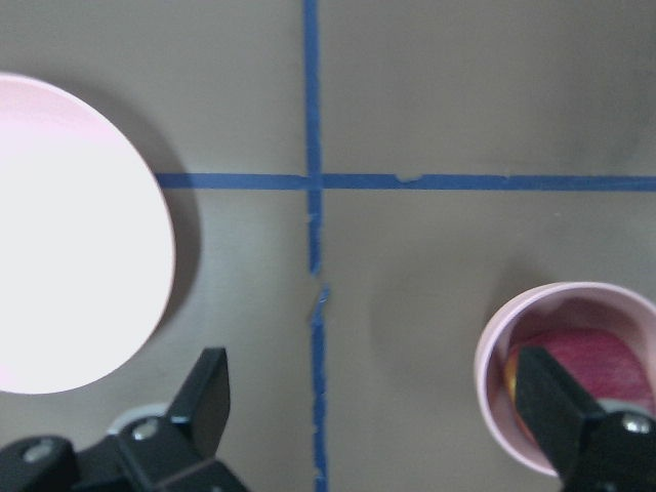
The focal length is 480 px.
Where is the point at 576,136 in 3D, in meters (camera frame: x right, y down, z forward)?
(0.154, -0.069, 0.307)

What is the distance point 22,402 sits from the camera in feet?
1.098

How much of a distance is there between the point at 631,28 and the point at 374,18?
0.528 ft

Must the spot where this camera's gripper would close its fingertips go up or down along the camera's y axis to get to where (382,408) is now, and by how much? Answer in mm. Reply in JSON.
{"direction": "down", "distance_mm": 76}

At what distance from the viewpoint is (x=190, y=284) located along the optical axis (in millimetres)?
322

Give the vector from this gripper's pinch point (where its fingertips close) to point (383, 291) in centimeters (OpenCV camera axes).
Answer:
(2.0, -0.7, 16.3)

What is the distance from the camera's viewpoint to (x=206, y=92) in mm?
305

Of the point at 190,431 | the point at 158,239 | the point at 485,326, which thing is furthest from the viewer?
the point at 485,326

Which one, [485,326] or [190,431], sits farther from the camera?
[485,326]

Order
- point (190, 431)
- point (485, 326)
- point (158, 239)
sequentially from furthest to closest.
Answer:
point (485, 326) → point (158, 239) → point (190, 431)

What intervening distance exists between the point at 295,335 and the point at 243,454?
95 millimetres

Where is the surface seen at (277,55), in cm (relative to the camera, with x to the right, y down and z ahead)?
(-3.7, -11.9, 30.2)

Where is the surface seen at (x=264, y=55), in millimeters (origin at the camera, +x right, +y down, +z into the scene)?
(-45, -119, 302)

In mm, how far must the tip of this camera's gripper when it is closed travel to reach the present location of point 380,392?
185

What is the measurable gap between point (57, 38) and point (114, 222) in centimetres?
12.1

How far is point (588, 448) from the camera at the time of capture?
0.320 ft

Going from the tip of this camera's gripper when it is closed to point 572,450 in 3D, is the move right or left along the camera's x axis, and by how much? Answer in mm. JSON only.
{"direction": "right", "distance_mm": 42}

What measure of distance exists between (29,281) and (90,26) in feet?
0.557

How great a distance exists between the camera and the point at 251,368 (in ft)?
1.082

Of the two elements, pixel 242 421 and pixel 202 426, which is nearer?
pixel 202 426

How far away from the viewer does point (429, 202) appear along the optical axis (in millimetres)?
314

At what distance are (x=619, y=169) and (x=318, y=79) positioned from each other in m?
0.203

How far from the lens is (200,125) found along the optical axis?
1.010 ft

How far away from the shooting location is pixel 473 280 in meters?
0.321

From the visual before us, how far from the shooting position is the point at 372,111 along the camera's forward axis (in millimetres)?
307

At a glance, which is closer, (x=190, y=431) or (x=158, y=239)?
(x=190, y=431)

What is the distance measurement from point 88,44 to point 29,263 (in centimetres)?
14.7
